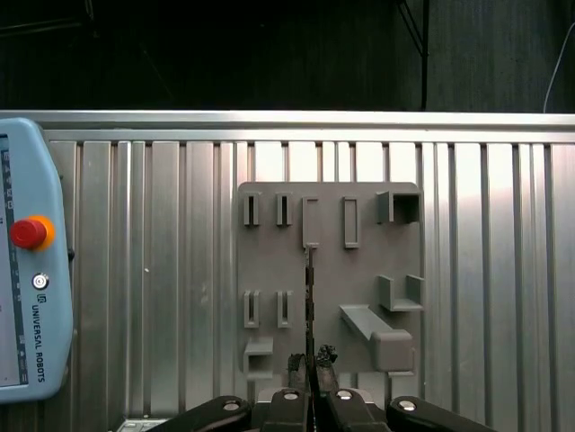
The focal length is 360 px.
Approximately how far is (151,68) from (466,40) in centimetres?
113.2

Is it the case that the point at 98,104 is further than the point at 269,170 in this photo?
Yes

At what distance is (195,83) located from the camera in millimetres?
1232

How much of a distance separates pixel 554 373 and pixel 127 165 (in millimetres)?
558

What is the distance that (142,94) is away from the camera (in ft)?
4.019

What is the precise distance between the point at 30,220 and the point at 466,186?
47.6 centimetres

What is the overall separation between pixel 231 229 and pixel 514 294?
0.343 metres

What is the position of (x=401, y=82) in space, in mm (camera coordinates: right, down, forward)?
(407, -490, 1255)

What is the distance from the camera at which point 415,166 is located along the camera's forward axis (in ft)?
1.381

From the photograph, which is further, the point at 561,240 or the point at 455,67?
the point at 455,67

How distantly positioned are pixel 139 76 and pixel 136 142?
3.196ft

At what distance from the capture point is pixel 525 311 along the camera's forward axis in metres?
0.418

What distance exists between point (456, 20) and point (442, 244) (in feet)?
4.036

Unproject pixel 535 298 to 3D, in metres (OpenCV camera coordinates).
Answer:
(0.297, 0.092, 0.419)

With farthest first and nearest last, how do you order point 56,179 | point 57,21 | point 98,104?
point 98,104 → point 57,21 → point 56,179

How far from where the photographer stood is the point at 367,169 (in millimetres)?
417

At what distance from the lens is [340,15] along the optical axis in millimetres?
1263

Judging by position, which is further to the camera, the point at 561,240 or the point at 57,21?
the point at 57,21

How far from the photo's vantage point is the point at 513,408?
0.414 m

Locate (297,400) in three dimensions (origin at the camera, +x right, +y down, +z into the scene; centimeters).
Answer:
(0.4, 5.5, 10.8)

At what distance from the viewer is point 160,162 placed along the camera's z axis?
0.411 metres

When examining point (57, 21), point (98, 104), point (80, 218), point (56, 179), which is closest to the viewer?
point (56, 179)

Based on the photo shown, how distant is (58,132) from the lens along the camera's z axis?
406 millimetres
